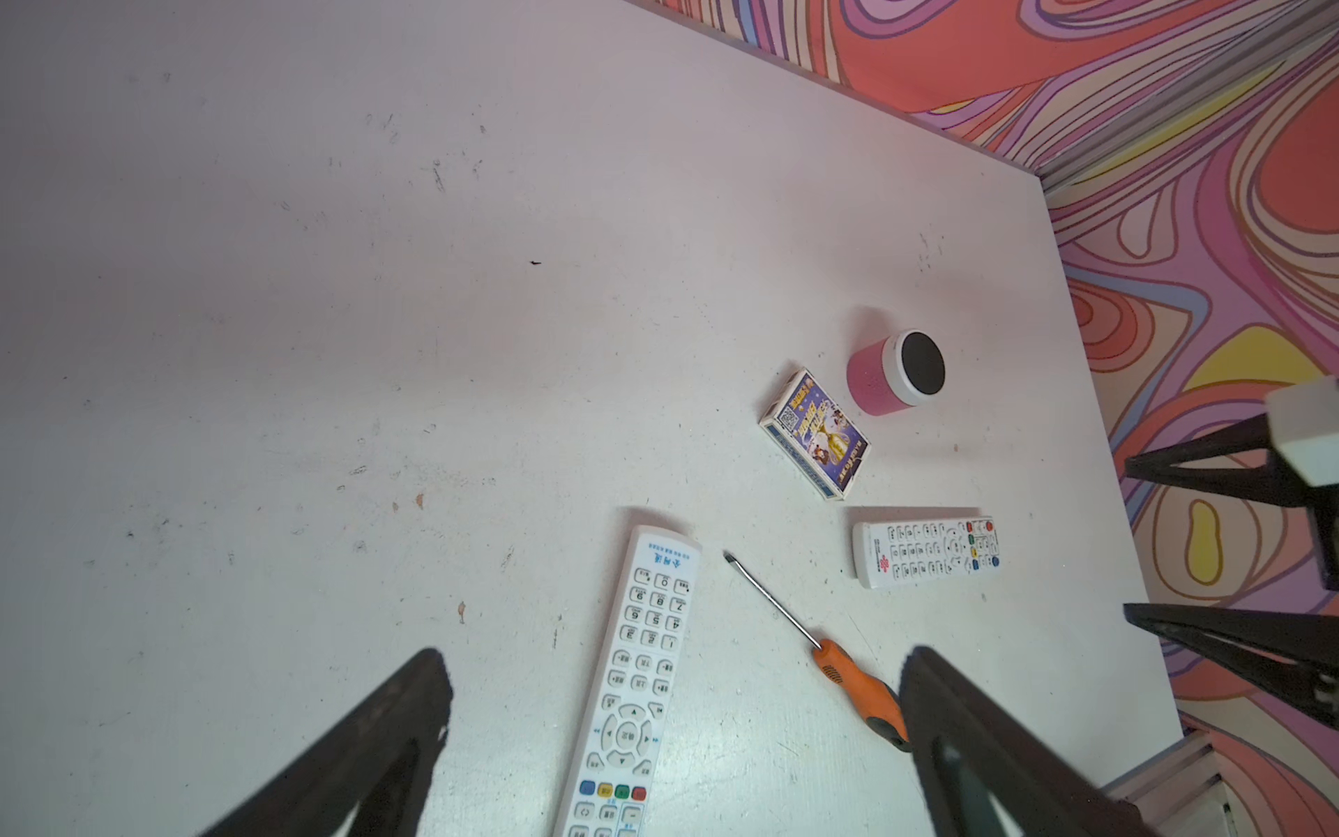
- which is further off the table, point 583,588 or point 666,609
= point 666,609
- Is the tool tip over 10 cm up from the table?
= Yes.
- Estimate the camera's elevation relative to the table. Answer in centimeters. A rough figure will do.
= 31
